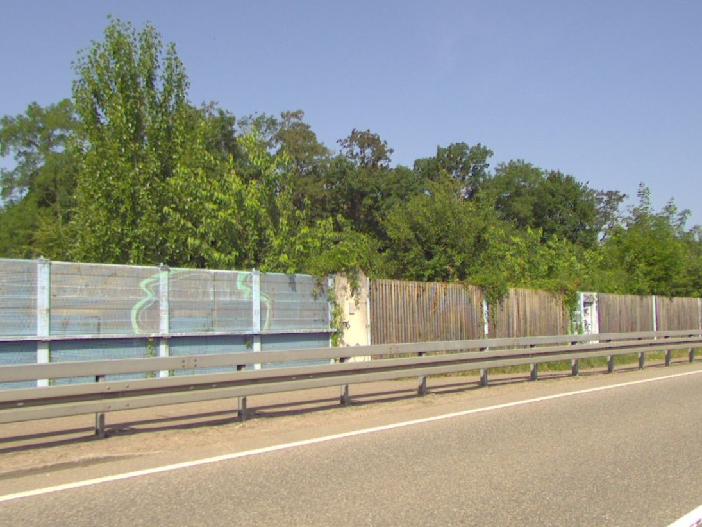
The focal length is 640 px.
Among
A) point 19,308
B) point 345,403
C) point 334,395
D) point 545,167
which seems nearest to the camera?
point 19,308

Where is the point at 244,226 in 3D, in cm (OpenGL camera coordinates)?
(-225, 75, -1322)

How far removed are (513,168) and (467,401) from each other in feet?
172

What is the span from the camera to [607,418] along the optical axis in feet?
29.4

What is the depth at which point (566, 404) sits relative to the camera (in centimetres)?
1021

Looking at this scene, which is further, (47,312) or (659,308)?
(659,308)

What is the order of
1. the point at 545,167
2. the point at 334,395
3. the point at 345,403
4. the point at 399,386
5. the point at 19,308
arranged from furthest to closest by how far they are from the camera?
the point at 545,167 > the point at 399,386 > the point at 334,395 > the point at 345,403 > the point at 19,308

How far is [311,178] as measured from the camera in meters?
43.1

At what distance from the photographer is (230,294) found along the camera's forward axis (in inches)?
444

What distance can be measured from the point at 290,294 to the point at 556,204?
57.3m

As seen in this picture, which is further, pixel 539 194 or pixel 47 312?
pixel 539 194

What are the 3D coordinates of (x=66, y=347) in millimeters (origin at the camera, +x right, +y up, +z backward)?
(-4200, -1187, -8929)

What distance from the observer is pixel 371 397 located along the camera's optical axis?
1036 cm

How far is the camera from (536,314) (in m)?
19.7

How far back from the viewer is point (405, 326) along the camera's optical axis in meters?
14.9

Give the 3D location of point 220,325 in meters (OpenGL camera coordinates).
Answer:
(-2.32, -1.05, -11.06)

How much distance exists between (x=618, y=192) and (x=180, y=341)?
7160cm

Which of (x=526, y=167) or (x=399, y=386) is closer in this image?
(x=399, y=386)

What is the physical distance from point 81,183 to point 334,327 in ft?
20.3

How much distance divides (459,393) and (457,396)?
36 cm

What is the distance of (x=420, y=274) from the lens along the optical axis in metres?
19.2

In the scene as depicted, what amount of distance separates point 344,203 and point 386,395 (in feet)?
118

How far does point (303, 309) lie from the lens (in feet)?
41.3
